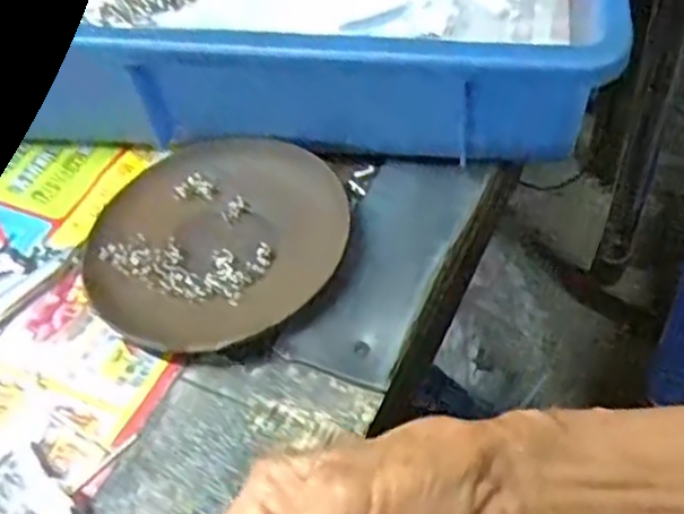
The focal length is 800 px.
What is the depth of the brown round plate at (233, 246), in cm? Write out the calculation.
Edge pixels: (84, 247), (346, 246)
Real span ~ 11.8 cm
Apparent span = sqrt((346 - 84)**2 + (247 - 246)**2) = 262 px
Depth = focal length * real span / apparent span = 800 * 11.8 / 262 = 36.0 cm
